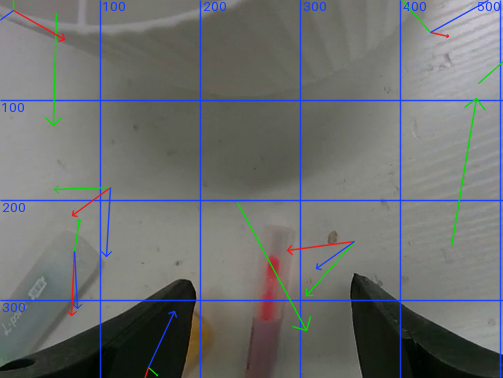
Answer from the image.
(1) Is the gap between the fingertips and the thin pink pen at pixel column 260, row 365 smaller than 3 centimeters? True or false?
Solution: false
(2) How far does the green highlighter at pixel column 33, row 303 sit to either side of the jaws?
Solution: Best guess: 11.2 centimeters to the left.
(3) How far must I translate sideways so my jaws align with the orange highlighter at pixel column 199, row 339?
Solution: Approximately 3.1 centimeters to the left.
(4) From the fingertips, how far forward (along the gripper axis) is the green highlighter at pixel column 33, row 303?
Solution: Around 1.4 centimeters forward.
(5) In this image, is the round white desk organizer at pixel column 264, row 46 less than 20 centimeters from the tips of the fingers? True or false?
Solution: true
